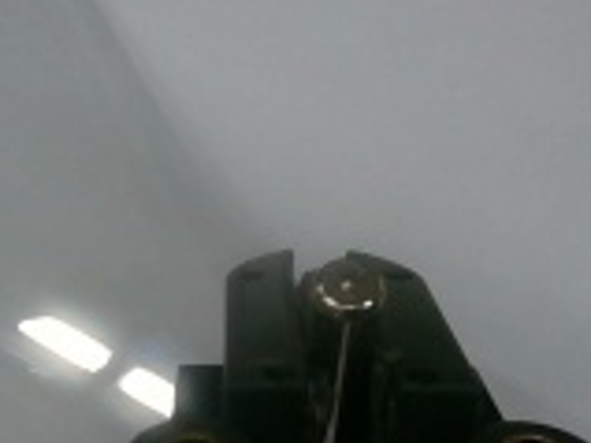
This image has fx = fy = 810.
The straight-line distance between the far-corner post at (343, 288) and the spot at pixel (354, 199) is 8.5cm.
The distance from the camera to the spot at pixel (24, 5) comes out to 21.1cm.
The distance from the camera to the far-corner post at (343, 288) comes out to 9.6cm.
